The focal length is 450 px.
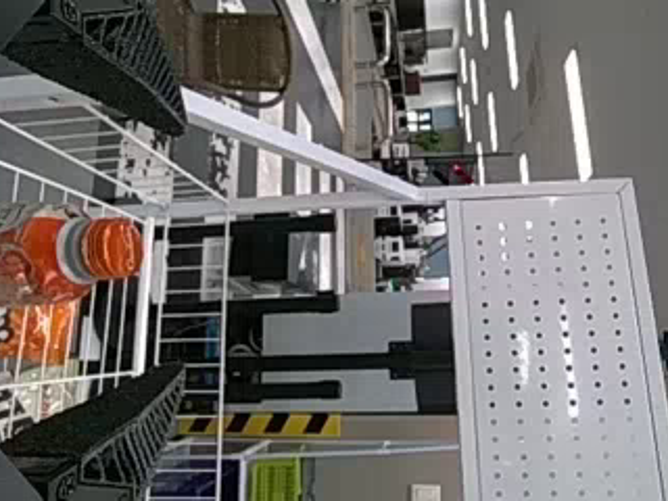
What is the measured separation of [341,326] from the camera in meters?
2.163

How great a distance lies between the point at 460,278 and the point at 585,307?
124 mm

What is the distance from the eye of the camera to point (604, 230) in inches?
17.16

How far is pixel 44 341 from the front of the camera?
19.81 inches

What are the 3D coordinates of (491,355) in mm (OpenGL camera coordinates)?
(155, -103, -433)

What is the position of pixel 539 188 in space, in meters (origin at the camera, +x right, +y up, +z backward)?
(0.214, 0.064, -0.454)

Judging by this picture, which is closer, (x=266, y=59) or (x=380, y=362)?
(x=380, y=362)

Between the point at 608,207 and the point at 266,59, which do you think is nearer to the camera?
the point at 608,207

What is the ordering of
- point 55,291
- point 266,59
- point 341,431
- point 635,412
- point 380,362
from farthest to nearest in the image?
point 341,431 > point 266,59 > point 380,362 > point 635,412 > point 55,291

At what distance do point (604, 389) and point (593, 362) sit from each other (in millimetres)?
26

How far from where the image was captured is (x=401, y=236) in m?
8.634

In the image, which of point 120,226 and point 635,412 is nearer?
point 120,226

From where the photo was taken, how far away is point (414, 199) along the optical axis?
18.48 inches

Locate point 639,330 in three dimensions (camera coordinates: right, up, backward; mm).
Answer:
(295, -78, -414)

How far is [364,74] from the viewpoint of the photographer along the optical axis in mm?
7570

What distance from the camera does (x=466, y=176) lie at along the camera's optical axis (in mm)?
7528

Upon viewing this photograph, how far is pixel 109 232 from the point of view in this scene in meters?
0.279

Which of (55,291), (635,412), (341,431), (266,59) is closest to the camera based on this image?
(55,291)

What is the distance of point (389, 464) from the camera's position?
1.934 m

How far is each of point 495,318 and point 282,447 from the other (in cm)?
179.9

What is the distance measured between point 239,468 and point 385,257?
7.029 metres

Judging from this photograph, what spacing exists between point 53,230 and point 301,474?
180.3 centimetres

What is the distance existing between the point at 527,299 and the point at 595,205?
121mm
